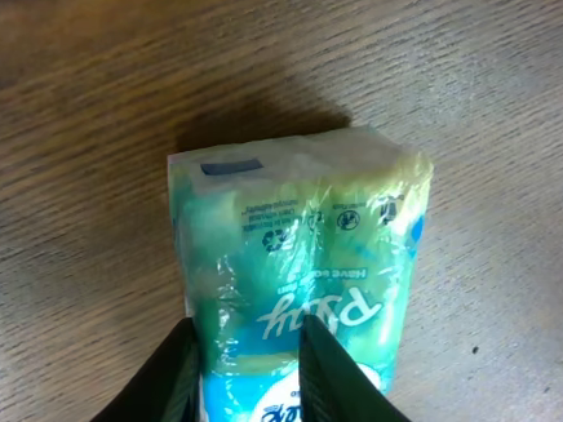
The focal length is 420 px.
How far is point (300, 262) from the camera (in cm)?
8.2
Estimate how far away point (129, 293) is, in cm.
10.5
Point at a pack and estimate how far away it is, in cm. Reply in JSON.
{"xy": [291, 234], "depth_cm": 7.9}
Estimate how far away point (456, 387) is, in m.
0.181
